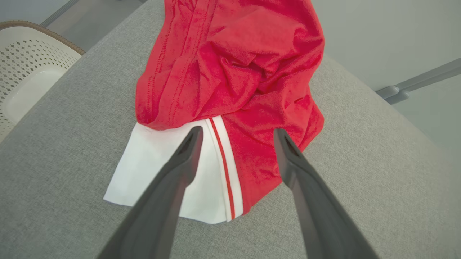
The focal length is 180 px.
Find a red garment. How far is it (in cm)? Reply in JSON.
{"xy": [237, 53], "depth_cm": 16.7}
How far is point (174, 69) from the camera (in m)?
0.180
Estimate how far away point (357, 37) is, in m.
0.495
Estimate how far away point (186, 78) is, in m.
0.177
